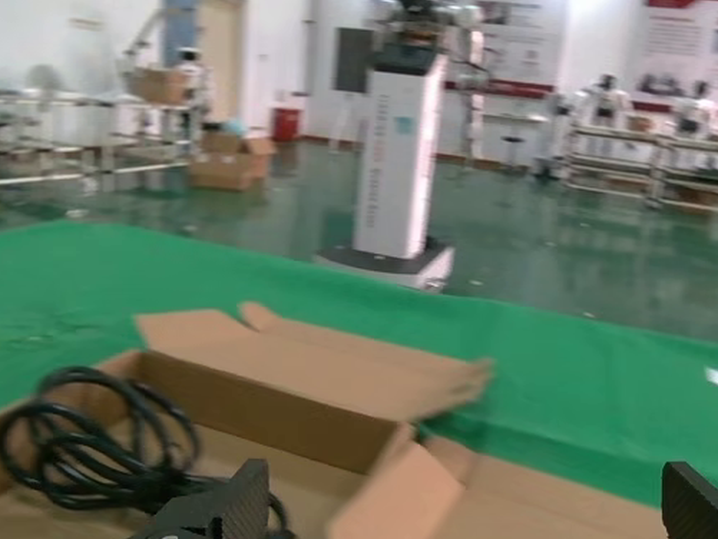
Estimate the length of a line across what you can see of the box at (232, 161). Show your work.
Real size ≈ 74.7 cm
Edges: (194, 158), (269, 164)
Size in the image = √((269 - 194)² + (164 - 158)²) = 75 px
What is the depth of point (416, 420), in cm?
42.1
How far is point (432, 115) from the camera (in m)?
2.545
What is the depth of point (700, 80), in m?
6.188
